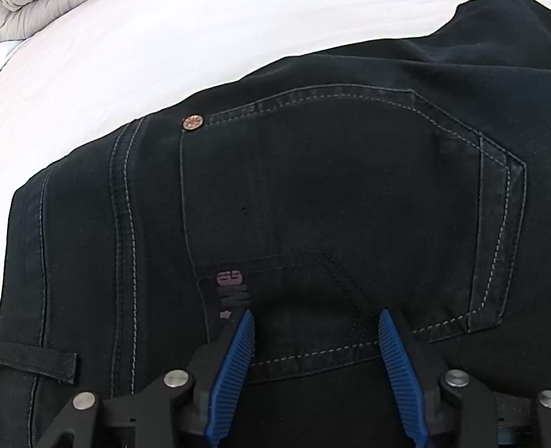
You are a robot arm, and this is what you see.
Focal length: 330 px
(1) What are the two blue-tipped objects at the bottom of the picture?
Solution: They are the fingers of a gripper.
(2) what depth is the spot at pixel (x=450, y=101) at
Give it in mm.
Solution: 147 mm.
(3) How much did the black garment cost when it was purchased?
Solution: The purchase price of the garment cannot be determined from the photo.
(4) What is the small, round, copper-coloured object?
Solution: It is a metal rivet.
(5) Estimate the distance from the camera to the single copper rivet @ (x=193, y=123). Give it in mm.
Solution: 174 mm.
